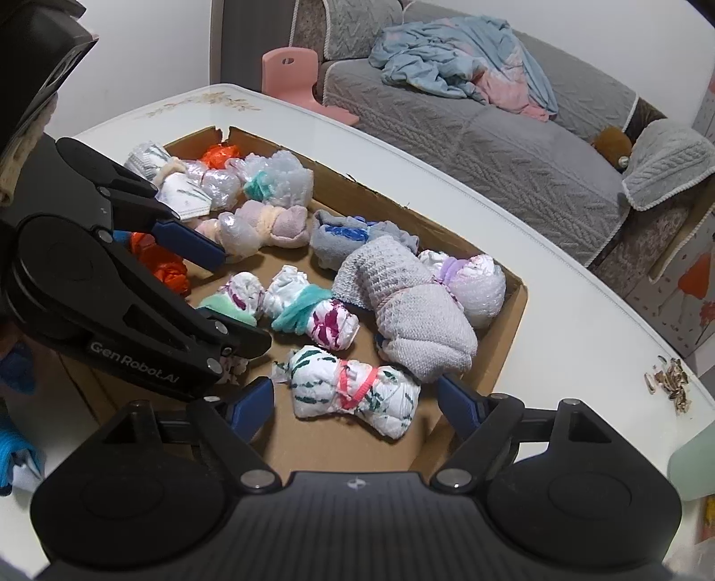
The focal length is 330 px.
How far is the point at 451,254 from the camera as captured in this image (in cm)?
22.0

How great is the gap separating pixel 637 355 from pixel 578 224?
736mm

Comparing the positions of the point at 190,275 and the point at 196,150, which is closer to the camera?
the point at 190,275

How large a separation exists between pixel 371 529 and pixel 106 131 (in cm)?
61.7

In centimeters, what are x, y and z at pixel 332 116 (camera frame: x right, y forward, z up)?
(-7.8, 103.1, 67.0)

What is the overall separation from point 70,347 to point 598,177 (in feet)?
3.721

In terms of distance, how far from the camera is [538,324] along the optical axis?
9.71 inches

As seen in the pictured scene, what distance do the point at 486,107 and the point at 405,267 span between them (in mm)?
1074

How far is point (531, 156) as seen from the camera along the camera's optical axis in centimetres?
80.0

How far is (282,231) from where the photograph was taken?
0.217 m

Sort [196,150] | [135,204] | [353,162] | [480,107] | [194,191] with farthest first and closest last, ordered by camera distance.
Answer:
1. [480,107]
2. [353,162]
3. [196,150]
4. [194,191]
5. [135,204]

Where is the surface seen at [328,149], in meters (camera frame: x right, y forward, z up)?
(-0.032, 0.370, 0.191)

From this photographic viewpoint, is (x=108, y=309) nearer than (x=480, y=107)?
Yes

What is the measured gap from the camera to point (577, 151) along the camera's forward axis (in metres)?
0.848

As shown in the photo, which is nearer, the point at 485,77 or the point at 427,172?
the point at 427,172

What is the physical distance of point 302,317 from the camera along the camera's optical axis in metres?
0.179

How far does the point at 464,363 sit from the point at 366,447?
6.7cm

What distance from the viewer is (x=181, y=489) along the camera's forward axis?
0.046 meters

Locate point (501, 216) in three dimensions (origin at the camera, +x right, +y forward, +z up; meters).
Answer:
(0.164, 0.336, 0.101)

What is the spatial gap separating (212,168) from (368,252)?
0.162 m

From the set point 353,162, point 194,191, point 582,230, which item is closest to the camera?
point 194,191

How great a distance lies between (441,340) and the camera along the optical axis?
0.155 metres

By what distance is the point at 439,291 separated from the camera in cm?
16.9
